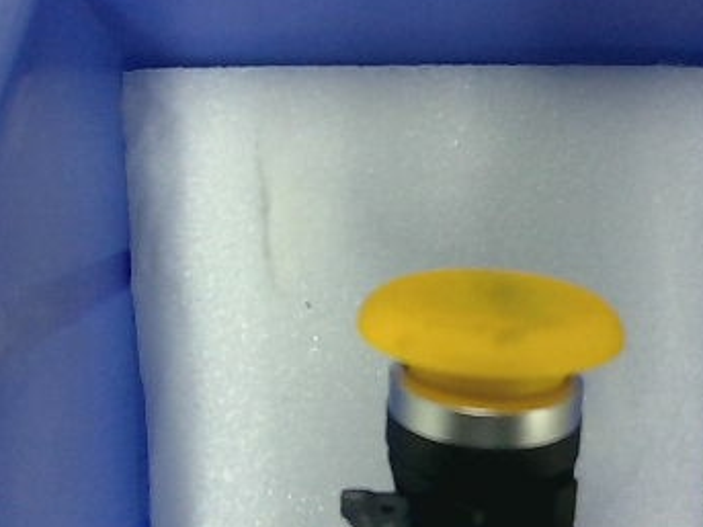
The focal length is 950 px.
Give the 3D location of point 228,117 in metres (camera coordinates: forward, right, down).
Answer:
(0.267, -0.034, -0.041)

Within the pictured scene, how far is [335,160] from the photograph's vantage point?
0.267 meters

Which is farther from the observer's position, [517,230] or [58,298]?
[517,230]

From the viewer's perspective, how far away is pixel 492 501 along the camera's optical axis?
14.3cm

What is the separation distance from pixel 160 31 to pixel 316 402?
111 mm

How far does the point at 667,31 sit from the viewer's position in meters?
0.251

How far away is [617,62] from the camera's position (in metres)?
0.266

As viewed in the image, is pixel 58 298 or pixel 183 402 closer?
pixel 58 298

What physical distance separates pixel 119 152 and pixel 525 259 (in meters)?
0.117

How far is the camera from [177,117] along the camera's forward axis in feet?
0.880

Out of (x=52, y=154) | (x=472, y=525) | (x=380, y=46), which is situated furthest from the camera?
(x=380, y=46)

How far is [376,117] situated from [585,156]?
60 mm

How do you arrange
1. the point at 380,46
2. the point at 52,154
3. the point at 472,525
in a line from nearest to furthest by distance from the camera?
the point at 472,525 < the point at 52,154 < the point at 380,46

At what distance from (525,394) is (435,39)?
0.443ft

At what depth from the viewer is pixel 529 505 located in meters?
0.143

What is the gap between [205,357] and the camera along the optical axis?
27.5 cm

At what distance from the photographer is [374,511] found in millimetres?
154

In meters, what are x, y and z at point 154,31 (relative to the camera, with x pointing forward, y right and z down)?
(0.254, -0.052, -0.061)

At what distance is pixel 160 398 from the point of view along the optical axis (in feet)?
0.909

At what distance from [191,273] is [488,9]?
110mm

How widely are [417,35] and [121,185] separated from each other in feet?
0.301

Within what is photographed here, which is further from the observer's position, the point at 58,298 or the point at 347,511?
the point at 58,298

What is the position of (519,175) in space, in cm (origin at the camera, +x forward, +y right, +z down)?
(26.6, 4.7, -2.5)
